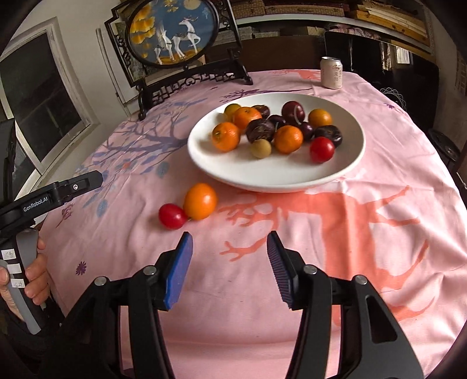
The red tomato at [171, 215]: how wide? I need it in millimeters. 31
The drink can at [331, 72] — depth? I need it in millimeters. 344
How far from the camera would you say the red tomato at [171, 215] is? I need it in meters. 0.178
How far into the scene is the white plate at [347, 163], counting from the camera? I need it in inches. 6.5
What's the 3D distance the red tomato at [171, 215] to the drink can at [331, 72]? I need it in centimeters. 49.9
